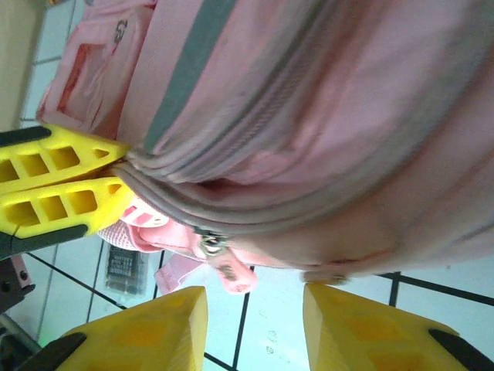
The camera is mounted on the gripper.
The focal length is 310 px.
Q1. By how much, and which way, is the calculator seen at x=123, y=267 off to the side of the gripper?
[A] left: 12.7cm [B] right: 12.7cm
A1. A

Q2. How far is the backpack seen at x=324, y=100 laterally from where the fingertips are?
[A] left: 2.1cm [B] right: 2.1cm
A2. B

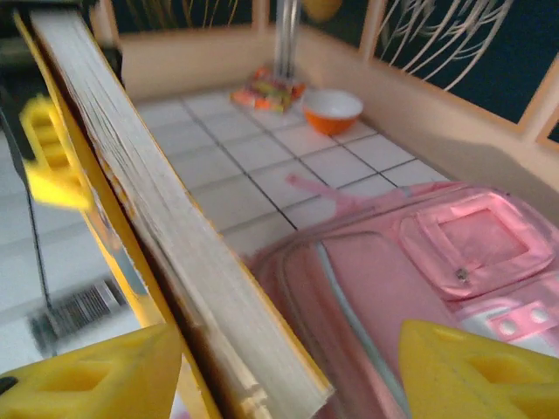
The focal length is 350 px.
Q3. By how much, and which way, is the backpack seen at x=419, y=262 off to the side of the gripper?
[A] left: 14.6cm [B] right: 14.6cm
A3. B

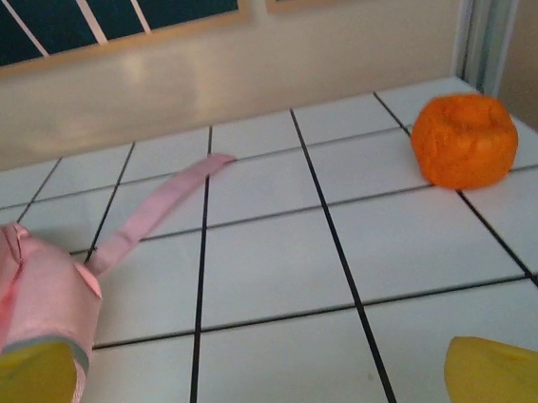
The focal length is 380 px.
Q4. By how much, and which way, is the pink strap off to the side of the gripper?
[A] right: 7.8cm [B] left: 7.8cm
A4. B

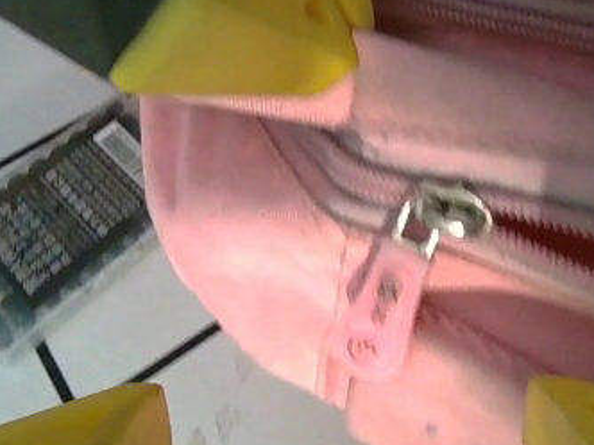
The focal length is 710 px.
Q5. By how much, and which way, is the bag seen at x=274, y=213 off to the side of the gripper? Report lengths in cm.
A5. Left: 1.3cm.

